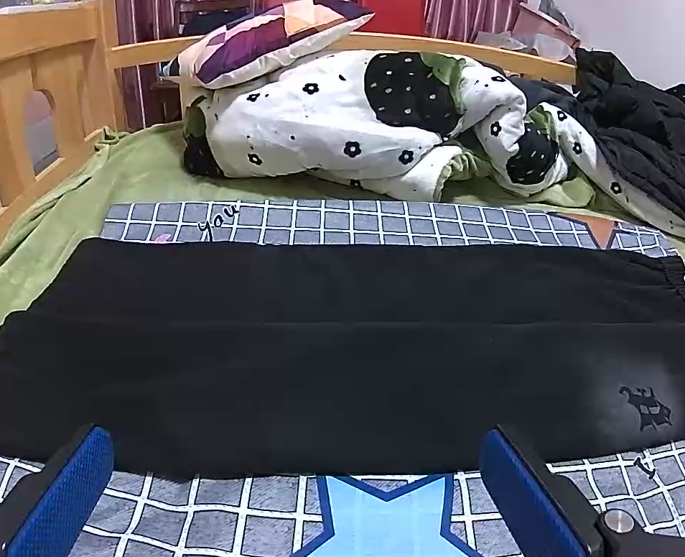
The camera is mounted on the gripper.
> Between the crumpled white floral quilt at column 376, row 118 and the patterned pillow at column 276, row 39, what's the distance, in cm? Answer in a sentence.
The distance separating the crumpled white floral quilt at column 376, row 118 and the patterned pillow at column 276, row 39 is roughly 23.5 cm.
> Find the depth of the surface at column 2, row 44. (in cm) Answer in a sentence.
From the look of it, the surface at column 2, row 44 is 48.5 cm from the camera.
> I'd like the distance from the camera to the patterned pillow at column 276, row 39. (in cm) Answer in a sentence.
From the lens, the patterned pillow at column 276, row 39 is about 69.5 cm away.
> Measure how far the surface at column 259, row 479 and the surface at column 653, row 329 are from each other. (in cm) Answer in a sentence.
The distance separating the surface at column 259, row 479 and the surface at column 653, row 329 is roughly 48.4 cm.
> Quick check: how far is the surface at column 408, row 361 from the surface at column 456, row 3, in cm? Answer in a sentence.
The vector from the surface at column 408, row 361 to the surface at column 456, row 3 has a length of 246.9 cm.
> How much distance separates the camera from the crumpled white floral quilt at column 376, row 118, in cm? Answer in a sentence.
The z-distance from the camera to the crumpled white floral quilt at column 376, row 118 is 68.4 cm.
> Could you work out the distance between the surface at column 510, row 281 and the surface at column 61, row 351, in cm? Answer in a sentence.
Between the surface at column 510, row 281 and the surface at column 61, row 351, the distance is 53.2 cm.
